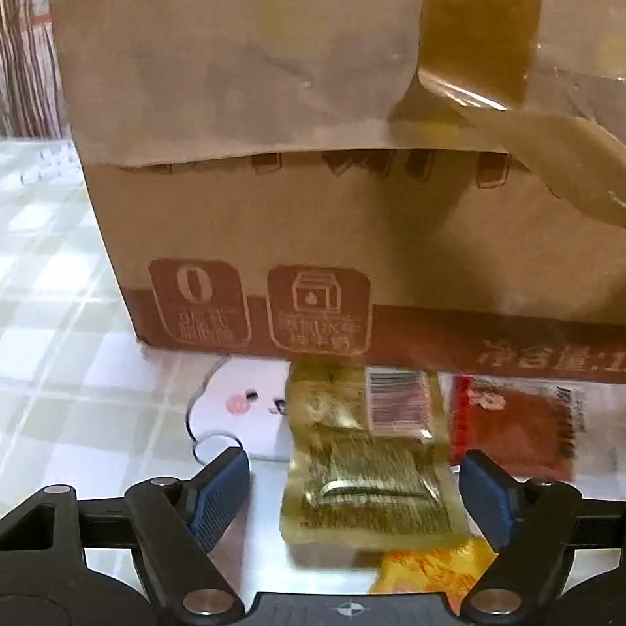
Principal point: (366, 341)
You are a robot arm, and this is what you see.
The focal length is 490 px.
Input: Give me the signed offset of the yellow snack packet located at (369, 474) from the camera along each of the axes x right, y down, z forward, in meters.
Output: (0.006, 0.041, 0.150)
